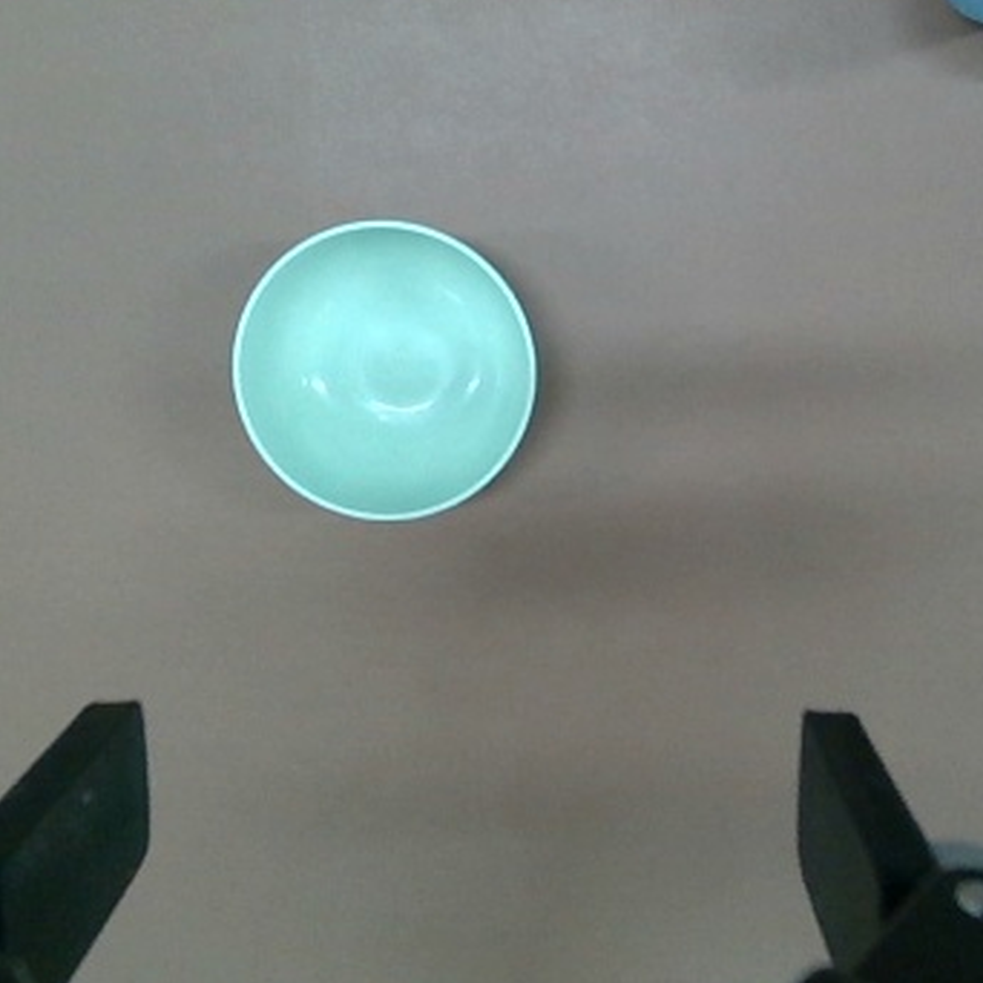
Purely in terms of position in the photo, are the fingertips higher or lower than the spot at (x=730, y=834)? higher
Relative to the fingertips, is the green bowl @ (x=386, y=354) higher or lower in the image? higher
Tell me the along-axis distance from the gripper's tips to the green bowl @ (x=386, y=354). 0.380 m
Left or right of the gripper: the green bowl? left
